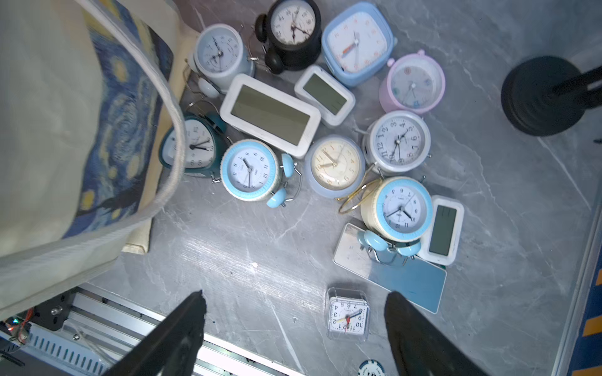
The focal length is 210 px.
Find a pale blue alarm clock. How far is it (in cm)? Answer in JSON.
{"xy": [249, 169], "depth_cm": 29.9}
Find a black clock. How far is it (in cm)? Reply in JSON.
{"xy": [289, 28], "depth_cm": 31.7}
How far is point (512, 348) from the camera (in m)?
0.318
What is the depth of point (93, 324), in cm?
34.8
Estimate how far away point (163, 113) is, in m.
0.295
